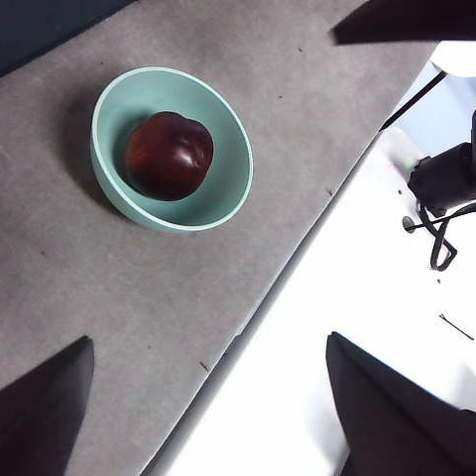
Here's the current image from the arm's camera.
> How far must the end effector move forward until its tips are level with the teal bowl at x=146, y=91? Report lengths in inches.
Around 9.9 in forward.
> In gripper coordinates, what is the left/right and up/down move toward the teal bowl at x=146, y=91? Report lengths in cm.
It's 5.0 cm left and 5.6 cm up in the gripper's frame.
